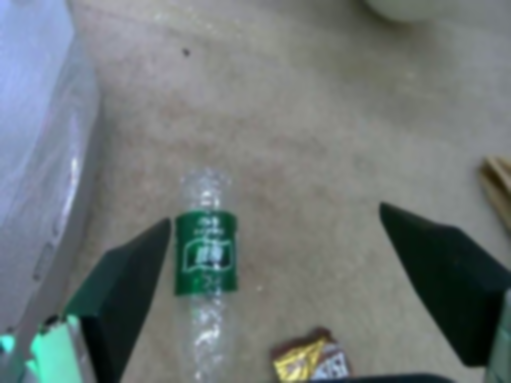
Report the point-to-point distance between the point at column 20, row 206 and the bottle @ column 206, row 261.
~5.0 inches
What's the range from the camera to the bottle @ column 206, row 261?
~8.5 inches
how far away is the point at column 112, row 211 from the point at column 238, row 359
~6.7 inches
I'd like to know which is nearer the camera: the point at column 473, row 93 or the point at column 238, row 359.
The point at column 238, row 359
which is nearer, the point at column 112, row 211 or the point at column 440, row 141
The point at column 112, row 211
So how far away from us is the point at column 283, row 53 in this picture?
~15.7 inches
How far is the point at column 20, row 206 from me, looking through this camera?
~6.7 inches
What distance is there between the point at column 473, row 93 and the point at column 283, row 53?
~13.6 inches
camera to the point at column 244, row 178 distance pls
~12.4 inches
